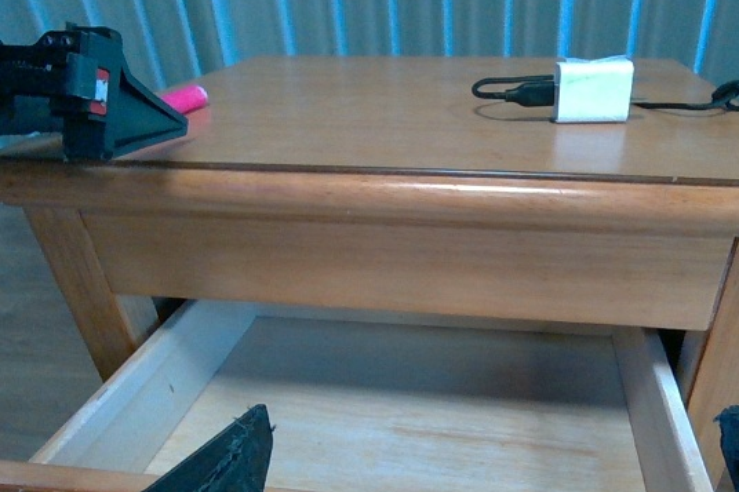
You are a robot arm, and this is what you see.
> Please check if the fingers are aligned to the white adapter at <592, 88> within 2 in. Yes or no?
No.
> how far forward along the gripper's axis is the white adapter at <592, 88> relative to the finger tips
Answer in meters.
0.300 m.
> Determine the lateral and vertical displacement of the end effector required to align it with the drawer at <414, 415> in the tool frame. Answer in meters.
0.030 m left, 0.223 m down.
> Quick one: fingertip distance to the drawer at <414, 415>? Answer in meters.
0.334 m.
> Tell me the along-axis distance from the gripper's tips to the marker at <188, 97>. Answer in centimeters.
35.8 cm.
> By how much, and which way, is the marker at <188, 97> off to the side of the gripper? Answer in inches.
7.9 in left.
